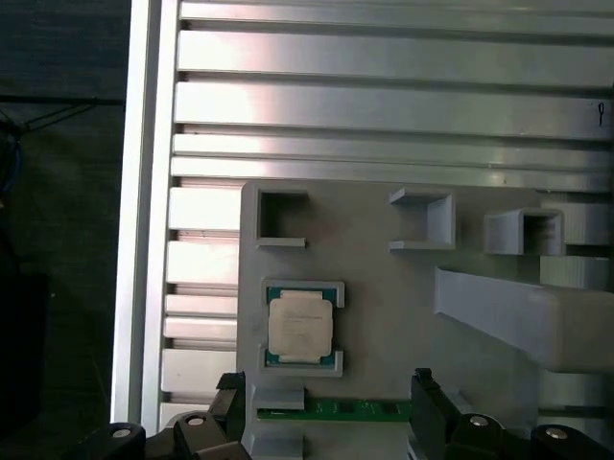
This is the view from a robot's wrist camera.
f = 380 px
Prompt: How far away from the viewer does the surface at x=79, y=346 sit?
Response: 113.2 cm

Prompt: Seen from the camera, which is farther off, the surface at x=385, y=269 or the surface at x=269, y=243?
Response: the surface at x=385, y=269

Prompt: Estimate depth: the surface at x=177, y=257.
Response: 28.3 cm

Prompt: Judging from the image, how far is the surface at x=79, y=346 from the surface at x=319, y=33?
Response: 119.6 cm

Prompt: From where this photo was taken, how far away is the surface at x=442, y=334?
Response: 27.4 cm

Prompt: Report the point-to-point distance between the surface at x=269, y=243 and the surface at x=544, y=68.
Response: 24.8 cm

Prompt: What's the length of the vector from the surface at x=177, y=257 to the surface at x=385, y=269?
Response: 15.4 cm

